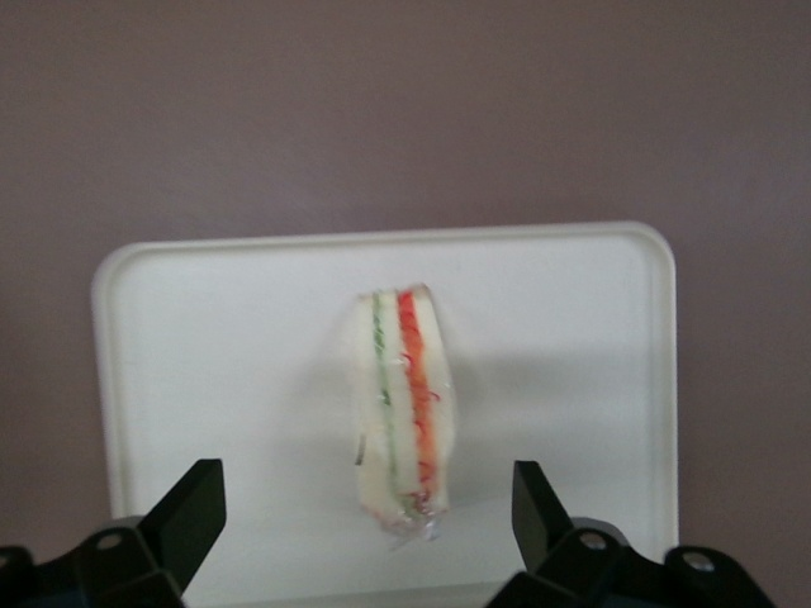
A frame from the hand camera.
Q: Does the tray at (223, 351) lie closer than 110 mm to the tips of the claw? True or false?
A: False.
